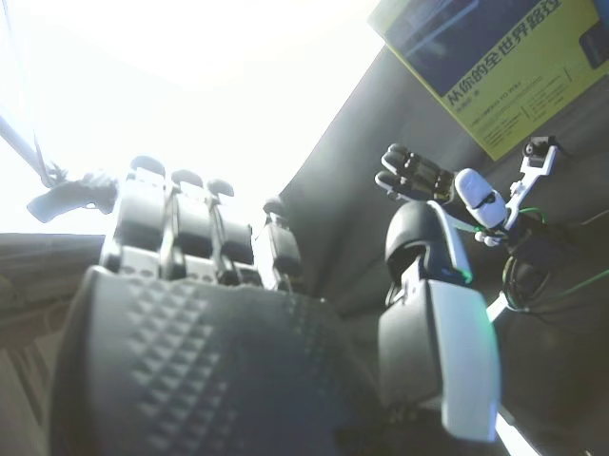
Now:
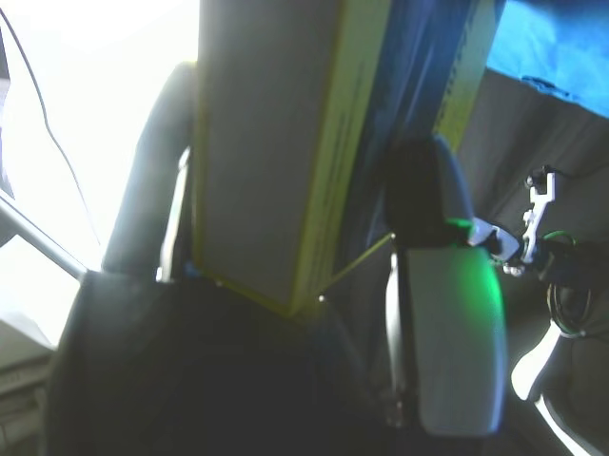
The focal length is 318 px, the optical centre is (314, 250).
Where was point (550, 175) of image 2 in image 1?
[552, 147]
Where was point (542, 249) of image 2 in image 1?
[519, 224]
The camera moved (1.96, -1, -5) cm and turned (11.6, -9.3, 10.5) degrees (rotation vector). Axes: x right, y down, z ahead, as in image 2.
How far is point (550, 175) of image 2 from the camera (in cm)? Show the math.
Same point in image 1: (552, 147)
Lens distortion: too large to triangulate
Depth ≈ 36.8 cm
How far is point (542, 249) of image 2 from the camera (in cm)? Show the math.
Same point in image 1: (519, 224)
Lens distortion: small
Corrected for the turn = (519, 224) rotated by (-11.6, 9.3, -10.5) degrees = (595, 242)
Disparity in x = 595 - 542 = 53 px
Pixels from centre = 595 - 314 = 281 px
Depth = (focal length · move right - pixels from centre · move ahead) / disparity = (318 · 1.96 - 281 · (-5)) / 53 = (623.28 - (-1405)) / 53 = 2028.28 / 53 = 38.3 cm
